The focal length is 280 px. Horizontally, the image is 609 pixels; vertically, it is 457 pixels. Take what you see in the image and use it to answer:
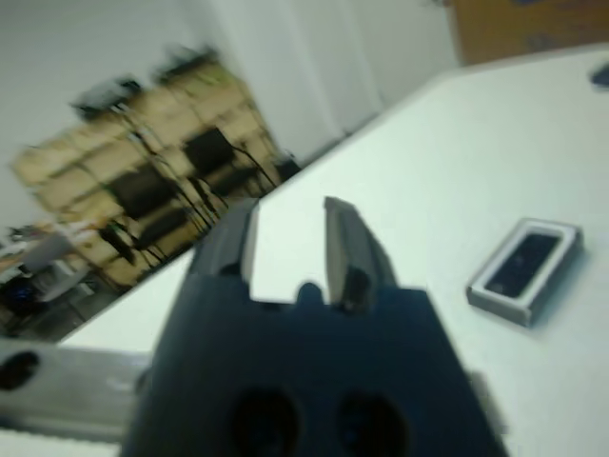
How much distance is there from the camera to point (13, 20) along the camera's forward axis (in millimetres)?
2148

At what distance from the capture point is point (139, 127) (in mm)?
2604

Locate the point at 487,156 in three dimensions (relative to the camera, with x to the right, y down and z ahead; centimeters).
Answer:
(30.5, -11.2, 42.7)

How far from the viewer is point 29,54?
2.255 metres

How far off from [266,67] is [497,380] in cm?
294.2

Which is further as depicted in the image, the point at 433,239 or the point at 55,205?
the point at 55,205

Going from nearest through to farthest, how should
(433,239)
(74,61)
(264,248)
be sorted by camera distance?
(433,239)
(264,248)
(74,61)

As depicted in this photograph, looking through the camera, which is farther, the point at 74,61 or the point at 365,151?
the point at 74,61

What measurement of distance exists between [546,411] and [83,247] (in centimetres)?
281.3

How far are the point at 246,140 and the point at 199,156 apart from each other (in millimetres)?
742

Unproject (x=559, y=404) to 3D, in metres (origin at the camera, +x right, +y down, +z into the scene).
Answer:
(0.172, 0.111, 0.171)

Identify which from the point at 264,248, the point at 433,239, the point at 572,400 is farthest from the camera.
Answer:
the point at 264,248

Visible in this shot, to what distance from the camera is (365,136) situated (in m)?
0.766

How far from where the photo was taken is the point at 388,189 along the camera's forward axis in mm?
480

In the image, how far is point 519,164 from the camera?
378 mm

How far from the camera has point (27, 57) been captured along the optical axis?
2.256 m

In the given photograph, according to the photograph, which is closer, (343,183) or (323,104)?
(343,183)

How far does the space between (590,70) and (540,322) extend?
59.2 centimetres

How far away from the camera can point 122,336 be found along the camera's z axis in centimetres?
48.9

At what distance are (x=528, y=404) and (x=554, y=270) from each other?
106mm

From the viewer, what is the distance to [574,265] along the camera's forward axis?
0.770 feet

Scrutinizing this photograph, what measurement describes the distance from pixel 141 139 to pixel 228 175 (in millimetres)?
939

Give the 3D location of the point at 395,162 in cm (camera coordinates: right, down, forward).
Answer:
(21.3, -13.4, 55.5)
